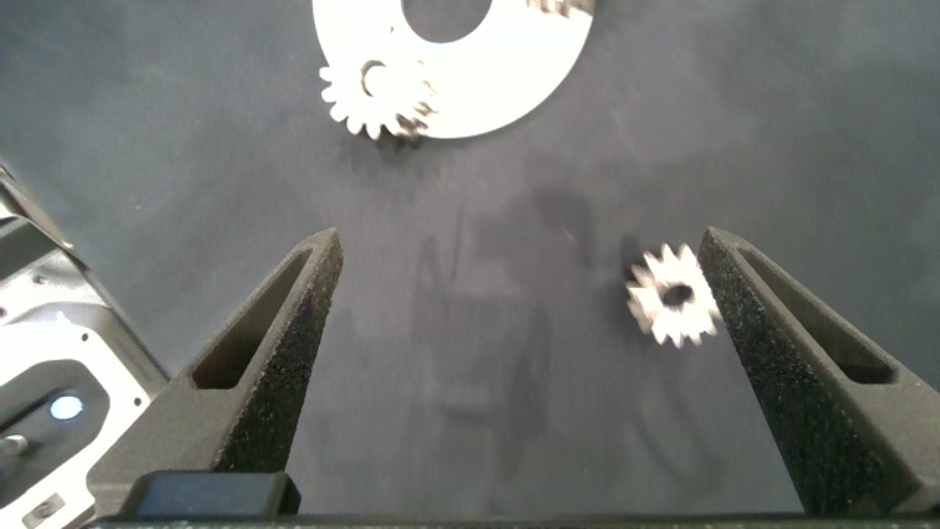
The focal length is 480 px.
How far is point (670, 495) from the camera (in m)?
0.242
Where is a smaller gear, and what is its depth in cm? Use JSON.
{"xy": [673, 296], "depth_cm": 20.9}
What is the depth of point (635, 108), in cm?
22.4
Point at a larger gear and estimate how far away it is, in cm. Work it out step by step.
Pixel: (375, 100)
Edges: (377, 60), (377, 138)
Size in pixels = 138 - 60 = 78 px
Physical size ≈ 3.9 cm
Depth = focal length × physical size / size in pixels = 480 × 3.9 / 78 = 24.0 cm
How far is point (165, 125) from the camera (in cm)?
26.7
